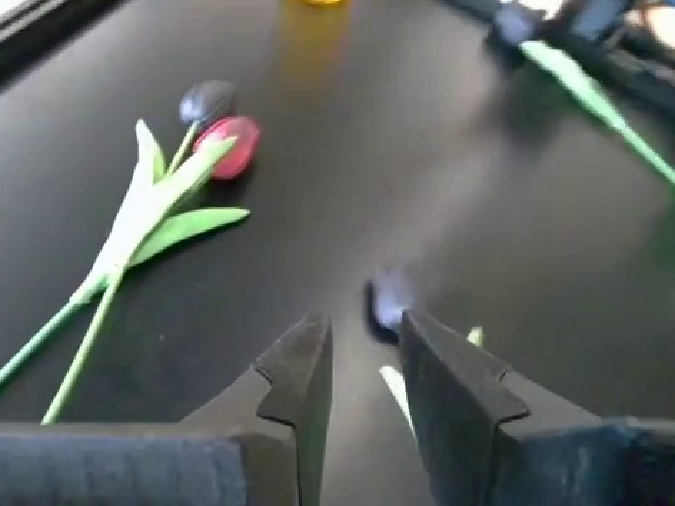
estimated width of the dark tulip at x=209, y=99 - 1.4 in.
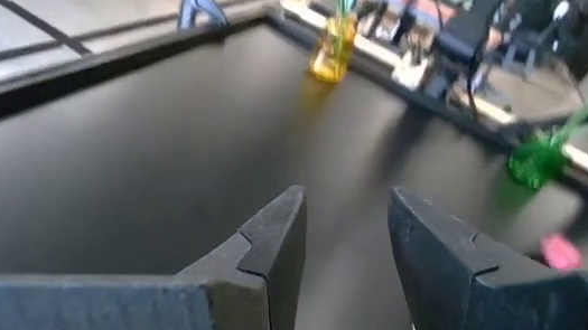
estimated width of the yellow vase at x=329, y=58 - 2.2 in.
